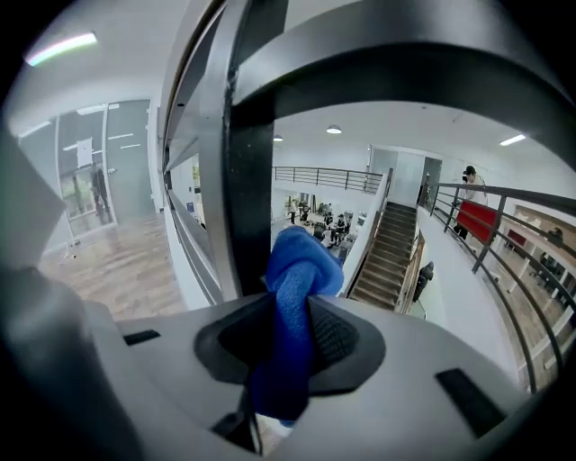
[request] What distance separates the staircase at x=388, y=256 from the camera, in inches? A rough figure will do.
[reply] 137 inches
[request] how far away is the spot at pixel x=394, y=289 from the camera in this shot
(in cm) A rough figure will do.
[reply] 287 centimeters
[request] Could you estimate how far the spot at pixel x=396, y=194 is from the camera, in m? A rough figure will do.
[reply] 5.57 meters
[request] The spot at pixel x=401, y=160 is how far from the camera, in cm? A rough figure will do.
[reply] 505 centimeters
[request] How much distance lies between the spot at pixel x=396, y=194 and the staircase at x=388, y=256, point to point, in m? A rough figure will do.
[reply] 3.96 meters
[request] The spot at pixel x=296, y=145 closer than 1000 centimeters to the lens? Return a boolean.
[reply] true
